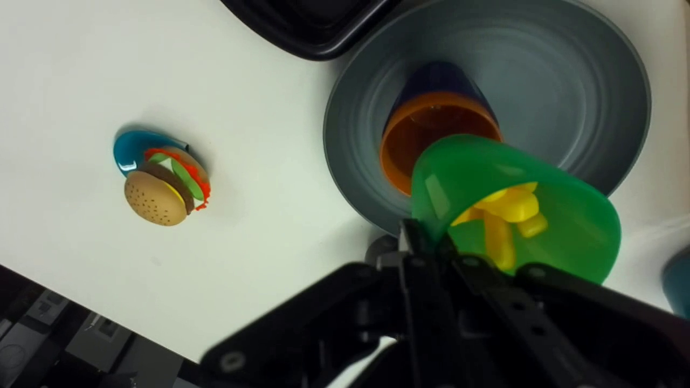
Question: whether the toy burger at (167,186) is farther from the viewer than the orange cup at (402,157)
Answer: Yes

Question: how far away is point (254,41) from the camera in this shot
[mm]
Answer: 332 mm

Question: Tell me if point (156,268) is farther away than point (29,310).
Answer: No

